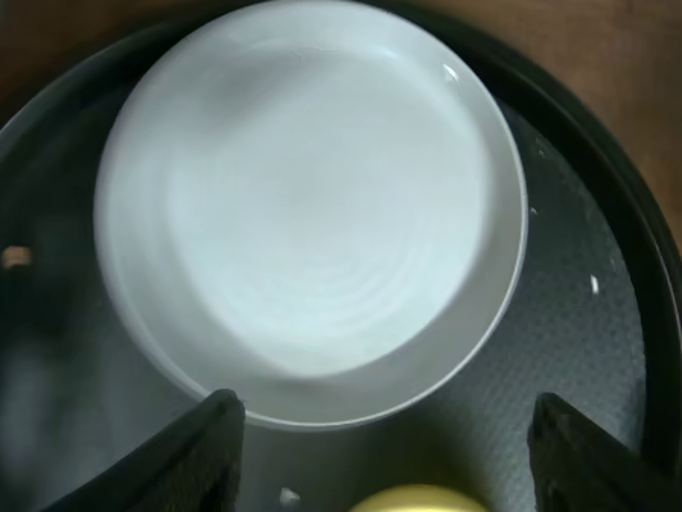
The approach-axis offset between the TCP and the round black serving tray at pixel (40, 396) is 113 millimetres.
With respect to the fingers, the round black serving tray at pixel (40, 396) is located on the left.
